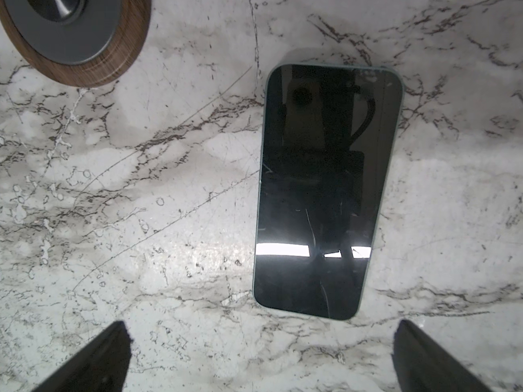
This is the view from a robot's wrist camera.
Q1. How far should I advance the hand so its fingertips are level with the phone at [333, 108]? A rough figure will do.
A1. 8 cm more.

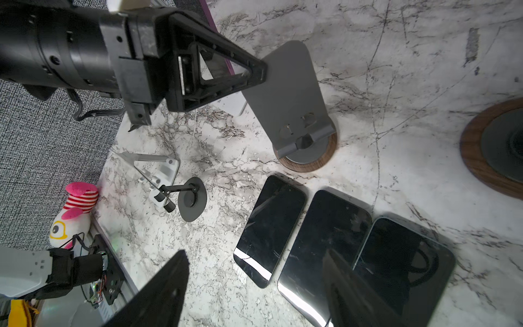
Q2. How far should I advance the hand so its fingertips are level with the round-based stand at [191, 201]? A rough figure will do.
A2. 24 cm more.

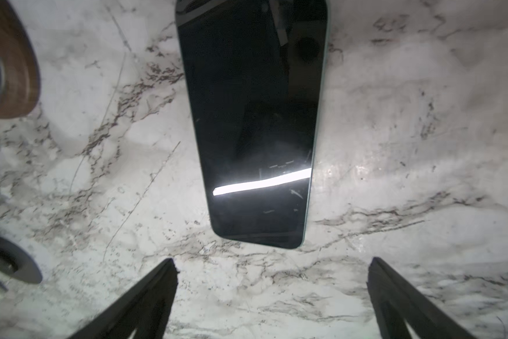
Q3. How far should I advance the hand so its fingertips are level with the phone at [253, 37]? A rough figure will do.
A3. 5 cm more.

